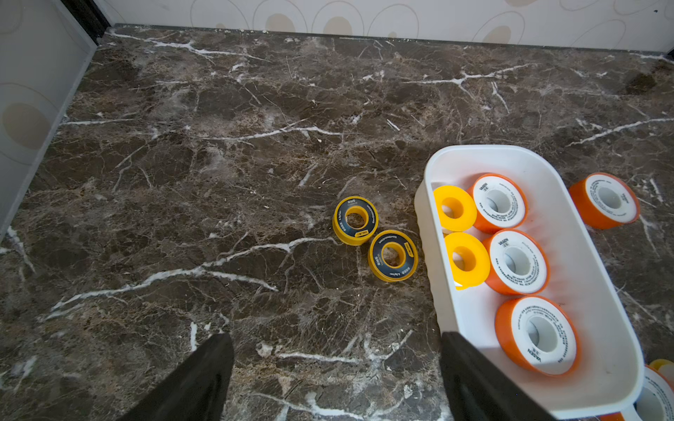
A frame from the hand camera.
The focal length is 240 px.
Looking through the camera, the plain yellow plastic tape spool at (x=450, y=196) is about 11.7 in away.
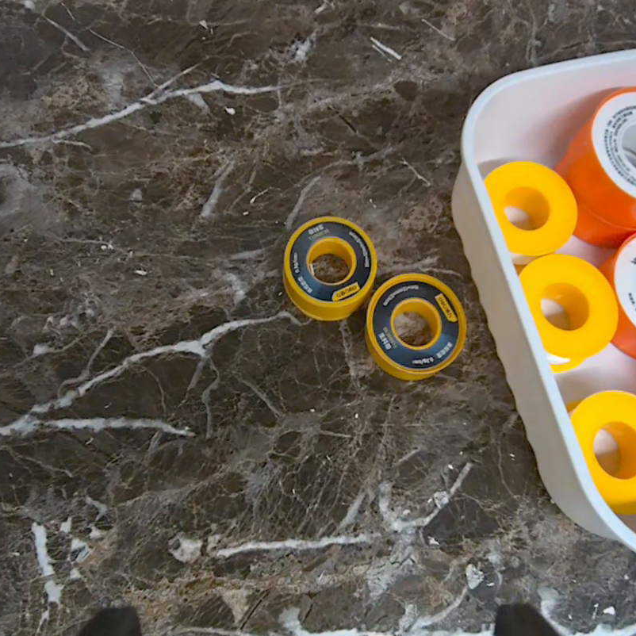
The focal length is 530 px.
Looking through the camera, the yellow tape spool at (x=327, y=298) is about 11.9 in away.
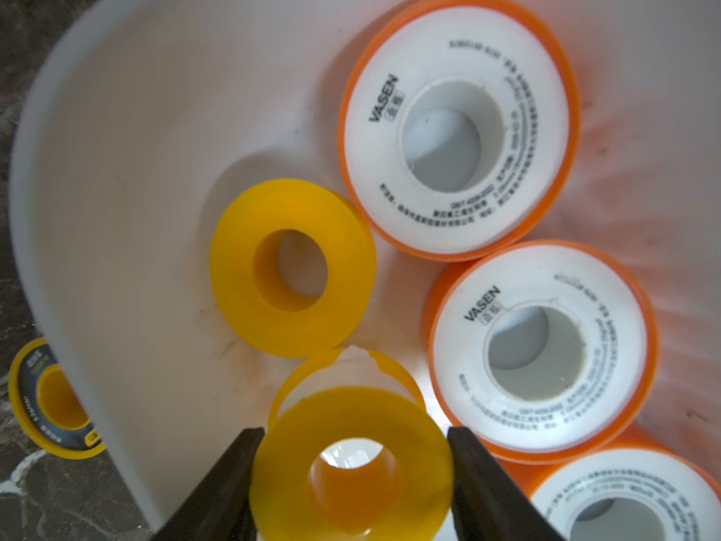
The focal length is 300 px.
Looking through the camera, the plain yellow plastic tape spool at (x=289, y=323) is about 4.2 in away.
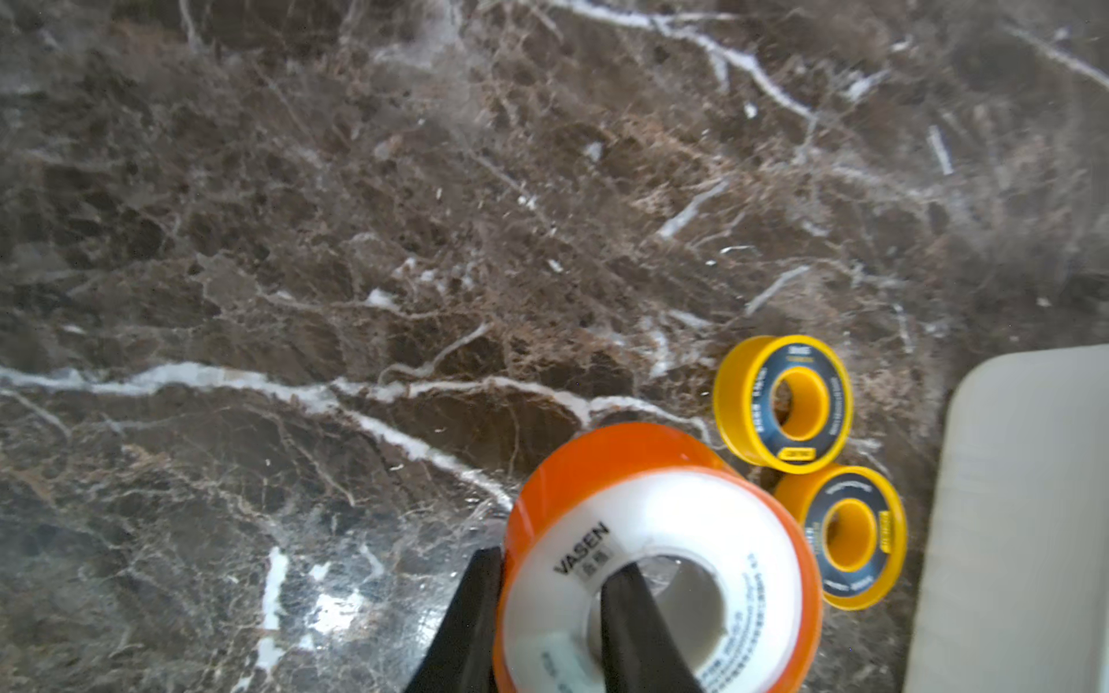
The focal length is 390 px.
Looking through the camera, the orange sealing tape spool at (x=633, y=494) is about 3.1 in away.
